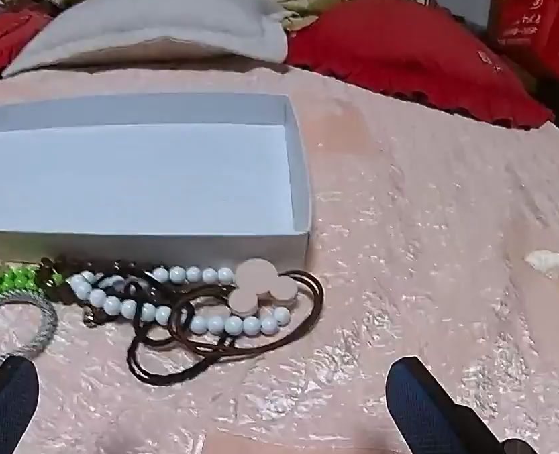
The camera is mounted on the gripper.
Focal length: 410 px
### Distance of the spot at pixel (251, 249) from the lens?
Roughly 226 millimetres from the viewpoint.

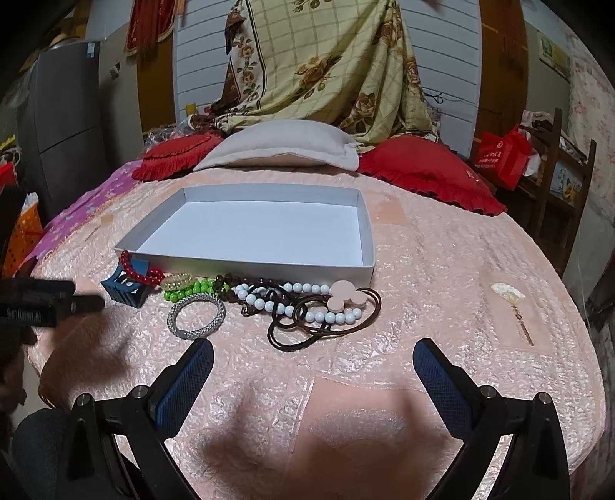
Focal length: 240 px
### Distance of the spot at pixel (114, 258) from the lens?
Roughly 280 millimetres from the viewpoint.

